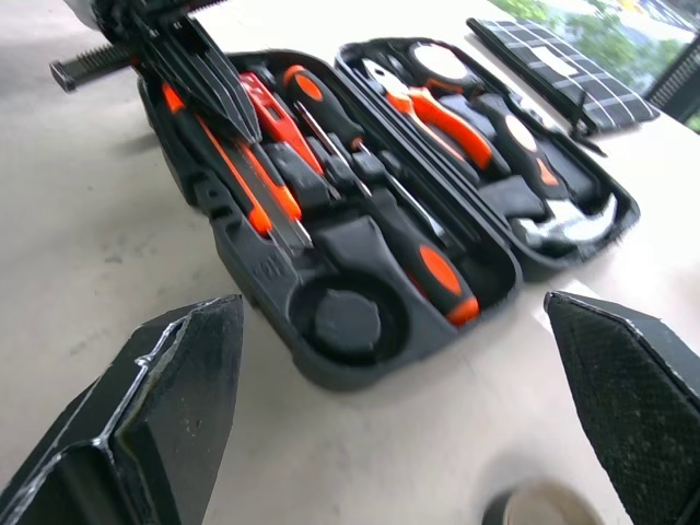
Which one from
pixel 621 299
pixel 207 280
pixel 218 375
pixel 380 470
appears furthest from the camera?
pixel 621 299

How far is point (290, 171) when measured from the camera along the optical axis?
250 mm

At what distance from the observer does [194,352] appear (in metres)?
0.073

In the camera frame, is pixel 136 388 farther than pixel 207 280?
No

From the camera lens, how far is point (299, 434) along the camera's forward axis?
186 millimetres

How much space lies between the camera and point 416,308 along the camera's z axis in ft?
0.703

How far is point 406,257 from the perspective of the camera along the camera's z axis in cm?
23.4

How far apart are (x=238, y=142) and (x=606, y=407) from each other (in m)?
0.221

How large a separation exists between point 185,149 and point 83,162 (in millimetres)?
62

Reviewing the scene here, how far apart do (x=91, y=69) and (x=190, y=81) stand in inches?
1.90

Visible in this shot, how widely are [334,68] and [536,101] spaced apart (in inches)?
8.59

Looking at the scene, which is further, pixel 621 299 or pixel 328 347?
pixel 621 299

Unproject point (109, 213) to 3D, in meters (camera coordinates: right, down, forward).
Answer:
(-0.126, -0.028, 0.229)

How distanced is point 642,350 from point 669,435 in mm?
13

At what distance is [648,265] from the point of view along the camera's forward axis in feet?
0.988

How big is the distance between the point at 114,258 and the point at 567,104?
40.3cm

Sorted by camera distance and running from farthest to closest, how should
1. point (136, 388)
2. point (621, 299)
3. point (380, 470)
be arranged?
1. point (621, 299)
2. point (380, 470)
3. point (136, 388)

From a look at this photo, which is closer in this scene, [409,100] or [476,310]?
[476,310]

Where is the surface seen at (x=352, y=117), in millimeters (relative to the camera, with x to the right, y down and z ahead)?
(6, -103, 298)

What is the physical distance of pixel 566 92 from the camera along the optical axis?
1.315 ft

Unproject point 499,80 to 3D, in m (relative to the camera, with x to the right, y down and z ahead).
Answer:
(0.127, -0.153, 0.349)

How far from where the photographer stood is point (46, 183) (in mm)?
230

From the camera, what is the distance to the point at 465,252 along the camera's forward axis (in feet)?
0.844
